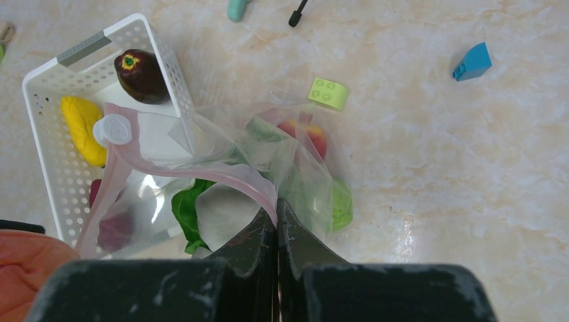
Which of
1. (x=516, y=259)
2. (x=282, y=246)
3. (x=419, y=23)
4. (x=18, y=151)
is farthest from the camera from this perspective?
(x=18, y=151)

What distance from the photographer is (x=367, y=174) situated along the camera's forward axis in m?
0.384

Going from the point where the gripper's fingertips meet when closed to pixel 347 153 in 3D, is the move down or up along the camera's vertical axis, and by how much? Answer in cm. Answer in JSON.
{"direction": "up", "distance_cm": 3.4}

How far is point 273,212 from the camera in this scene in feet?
0.399

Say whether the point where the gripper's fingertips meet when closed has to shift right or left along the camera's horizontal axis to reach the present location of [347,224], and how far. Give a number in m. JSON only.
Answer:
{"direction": "right", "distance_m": 0.081}

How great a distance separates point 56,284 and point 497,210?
1.405ft

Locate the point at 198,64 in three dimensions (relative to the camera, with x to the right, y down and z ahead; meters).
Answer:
(-0.134, -0.155, 0.453)

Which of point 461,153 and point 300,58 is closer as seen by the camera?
point 461,153

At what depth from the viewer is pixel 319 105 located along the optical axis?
0.407 meters

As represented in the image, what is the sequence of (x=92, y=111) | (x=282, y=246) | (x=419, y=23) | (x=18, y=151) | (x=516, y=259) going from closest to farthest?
1. (x=282, y=246)
2. (x=516, y=259)
3. (x=419, y=23)
4. (x=92, y=111)
5. (x=18, y=151)

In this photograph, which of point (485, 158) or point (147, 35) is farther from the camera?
point (147, 35)

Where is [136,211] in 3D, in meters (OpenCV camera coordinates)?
(-0.218, 0.072, 0.426)

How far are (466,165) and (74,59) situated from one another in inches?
21.52

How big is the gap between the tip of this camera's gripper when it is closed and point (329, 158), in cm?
25.7

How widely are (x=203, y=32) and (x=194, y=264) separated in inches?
19.46

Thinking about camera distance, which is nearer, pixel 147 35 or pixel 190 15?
pixel 147 35

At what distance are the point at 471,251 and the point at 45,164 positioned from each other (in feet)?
1.843

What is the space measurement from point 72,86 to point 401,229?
0.526 meters

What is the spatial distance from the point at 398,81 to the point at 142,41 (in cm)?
36.7

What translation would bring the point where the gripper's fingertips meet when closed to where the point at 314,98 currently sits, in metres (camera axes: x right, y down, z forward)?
(0.044, -0.108, 0.245)

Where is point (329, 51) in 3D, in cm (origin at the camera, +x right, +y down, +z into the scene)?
(6.4, -16.0, 41.5)

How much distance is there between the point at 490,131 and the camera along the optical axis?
362 millimetres

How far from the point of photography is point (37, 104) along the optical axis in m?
0.415

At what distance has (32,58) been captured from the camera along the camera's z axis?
1.710ft

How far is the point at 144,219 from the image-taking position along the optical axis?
0.424 meters

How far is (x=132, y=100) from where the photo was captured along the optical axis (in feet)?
1.528

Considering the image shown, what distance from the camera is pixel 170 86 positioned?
366 millimetres
